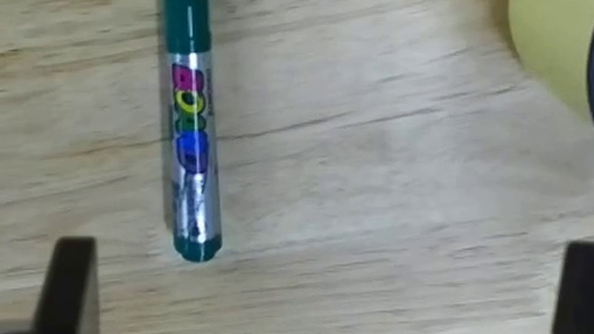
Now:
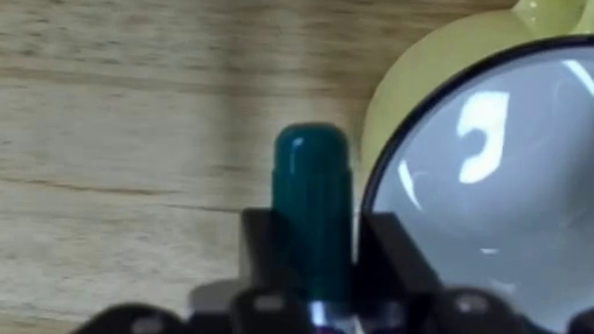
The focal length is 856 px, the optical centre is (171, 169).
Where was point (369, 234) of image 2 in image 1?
on the gripper
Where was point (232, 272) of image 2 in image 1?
[407, 171]
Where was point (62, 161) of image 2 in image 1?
[237, 114]
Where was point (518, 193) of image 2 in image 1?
out of view
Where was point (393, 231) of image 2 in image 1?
on the gripper
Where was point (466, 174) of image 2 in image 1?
out of view
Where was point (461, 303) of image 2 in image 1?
on the gripper
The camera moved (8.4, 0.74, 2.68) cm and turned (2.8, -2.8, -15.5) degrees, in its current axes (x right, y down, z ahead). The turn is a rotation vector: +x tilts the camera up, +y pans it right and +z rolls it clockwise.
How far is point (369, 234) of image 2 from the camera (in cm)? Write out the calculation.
Match in image 1: it moves with the camera, so can't triangulate
Depth ≈ 15.7 cm
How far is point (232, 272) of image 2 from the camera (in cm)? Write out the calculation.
Match in image 1: (407, 171)
Lens distortion: small
Without the rotation = (407, 171) rotated by (-2.8, 2.8, 15.5) degrees = (438, 283)
Disparity in x = 438 - 232 = 206 px
Pixels from centre = 438 - 171 = 267 px
Depth = (focal length × move right - pixels from centre × move ahead) / disparity = (856 × 8.4 - 267 × 2.68) / 206 = (7190.4 - 715.56) / 206 = 6474.84 / 206 = 31.4 cm
